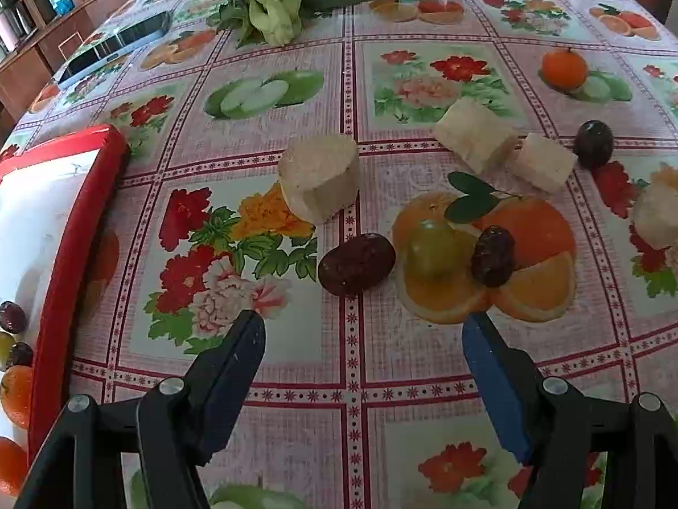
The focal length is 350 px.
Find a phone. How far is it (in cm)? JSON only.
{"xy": [144, 31], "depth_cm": 31.8}
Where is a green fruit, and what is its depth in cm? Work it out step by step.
Pixel: (435, 252)
Endpoints: (422, 220), (441, 275)
Span in the image = √((441 - 422)² + (275 - 220)²) = 58 px
Real span ≈ 2.3 cm
Depth = focal length × real span / span in the image = 350 × 2.3 / 58 = 13.9 cm
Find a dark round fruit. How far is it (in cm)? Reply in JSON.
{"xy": [594, 145], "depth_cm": 15.6}
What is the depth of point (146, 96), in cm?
24.7
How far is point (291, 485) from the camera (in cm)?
10.3
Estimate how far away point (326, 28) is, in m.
0.265
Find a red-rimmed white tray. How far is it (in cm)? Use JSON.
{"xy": [78, 165], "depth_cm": 20.5}
